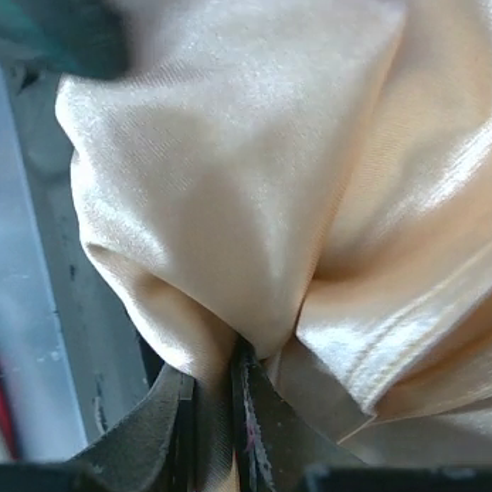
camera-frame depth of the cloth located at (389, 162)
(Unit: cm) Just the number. 11.4
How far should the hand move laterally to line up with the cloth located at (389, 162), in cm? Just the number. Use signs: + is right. 3.6
